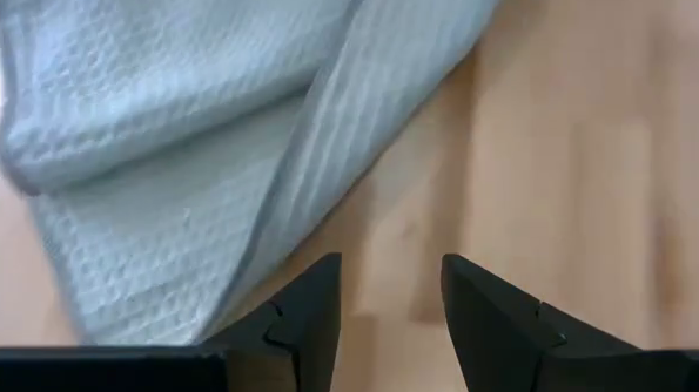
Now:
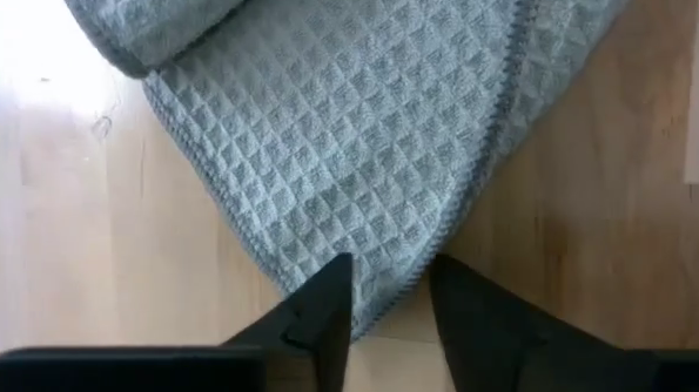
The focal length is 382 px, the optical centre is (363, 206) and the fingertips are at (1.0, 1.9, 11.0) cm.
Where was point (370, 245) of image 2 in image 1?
[166, 331]
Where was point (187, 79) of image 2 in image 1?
[72, 212]
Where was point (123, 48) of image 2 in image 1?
[17, 168]
